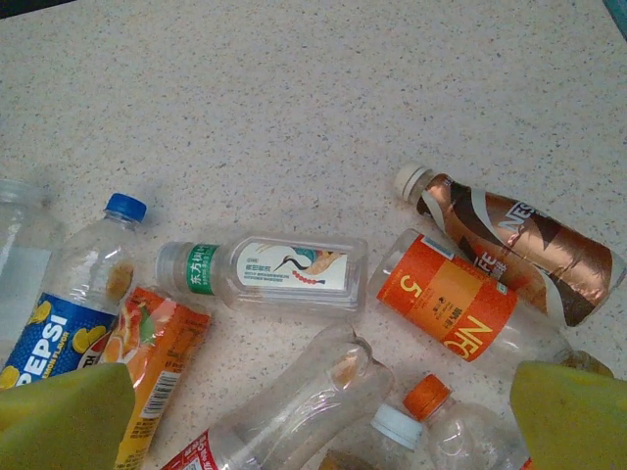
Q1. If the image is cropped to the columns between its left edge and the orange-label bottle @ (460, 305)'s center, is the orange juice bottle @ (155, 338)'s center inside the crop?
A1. yes

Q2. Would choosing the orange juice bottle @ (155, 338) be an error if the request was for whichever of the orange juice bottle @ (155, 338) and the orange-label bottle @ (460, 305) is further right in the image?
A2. yes

